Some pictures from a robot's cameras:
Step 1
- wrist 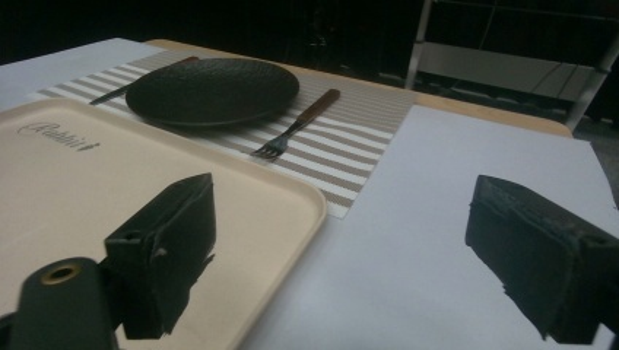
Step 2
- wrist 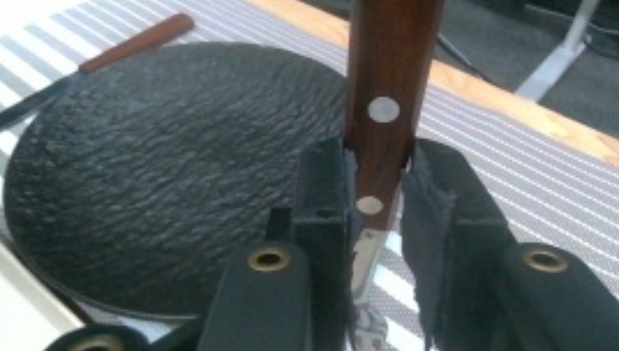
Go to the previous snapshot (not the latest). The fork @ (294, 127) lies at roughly 35.5cm from the camera.
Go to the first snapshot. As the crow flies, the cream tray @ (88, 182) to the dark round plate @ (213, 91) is 19.7cm.
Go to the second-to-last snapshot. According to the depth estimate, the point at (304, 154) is 31.8cm from the camera.
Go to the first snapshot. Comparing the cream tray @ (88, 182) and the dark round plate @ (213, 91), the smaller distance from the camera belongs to the cream tray.
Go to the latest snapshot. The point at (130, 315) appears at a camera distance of 20.9cm.
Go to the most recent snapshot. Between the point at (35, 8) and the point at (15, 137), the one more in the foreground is the point at (15, 137).
